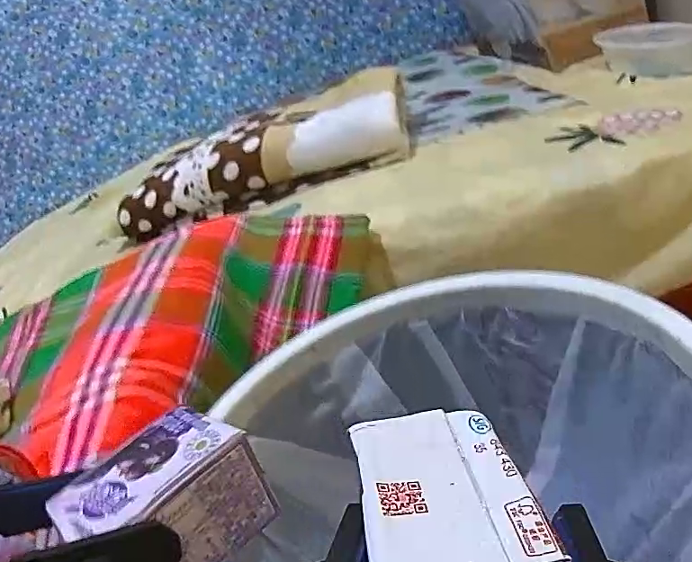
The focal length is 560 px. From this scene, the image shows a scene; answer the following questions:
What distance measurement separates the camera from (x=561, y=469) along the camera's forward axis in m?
0.28

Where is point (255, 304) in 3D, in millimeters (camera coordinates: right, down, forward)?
(-83, 19, 499)

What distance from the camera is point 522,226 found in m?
0.56

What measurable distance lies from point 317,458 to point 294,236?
1.044 feet

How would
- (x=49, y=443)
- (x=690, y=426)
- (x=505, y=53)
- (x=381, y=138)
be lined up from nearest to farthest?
(x=690, y=426) → (x=49, y=443) → (x=381, y=138) → (x=505, y=53)

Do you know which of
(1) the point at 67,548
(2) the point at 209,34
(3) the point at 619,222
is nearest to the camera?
(1) the point at 67,548

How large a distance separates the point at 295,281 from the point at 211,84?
1.08m

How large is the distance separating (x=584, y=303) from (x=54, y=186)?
1594mm

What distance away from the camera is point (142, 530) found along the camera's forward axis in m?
0.14

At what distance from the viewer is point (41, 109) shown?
1.36 metres

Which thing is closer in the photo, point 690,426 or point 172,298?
point 690,426

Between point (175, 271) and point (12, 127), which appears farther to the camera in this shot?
point (12, 127)

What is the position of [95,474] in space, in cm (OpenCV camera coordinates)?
(-9.3, 6.4, 17.7)

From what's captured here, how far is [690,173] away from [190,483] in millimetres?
604

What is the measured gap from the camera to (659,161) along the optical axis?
542 mm

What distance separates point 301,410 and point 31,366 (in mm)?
275

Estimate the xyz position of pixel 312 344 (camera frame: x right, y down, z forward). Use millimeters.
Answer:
(-17, 32, 281)

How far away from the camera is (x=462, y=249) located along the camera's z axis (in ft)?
1.86

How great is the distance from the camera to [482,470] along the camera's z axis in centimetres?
10.7

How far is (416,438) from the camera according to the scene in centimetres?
12.1

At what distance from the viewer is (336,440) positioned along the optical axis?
293mm

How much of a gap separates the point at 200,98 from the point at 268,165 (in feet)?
2.55

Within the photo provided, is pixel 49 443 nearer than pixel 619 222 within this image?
Yes
